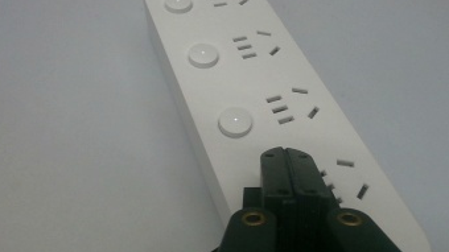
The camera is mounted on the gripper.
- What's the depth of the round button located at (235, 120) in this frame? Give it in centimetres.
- 13 cm
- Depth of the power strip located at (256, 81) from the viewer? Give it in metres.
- 0.15 m
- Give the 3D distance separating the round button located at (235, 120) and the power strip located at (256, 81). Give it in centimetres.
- 3 cm
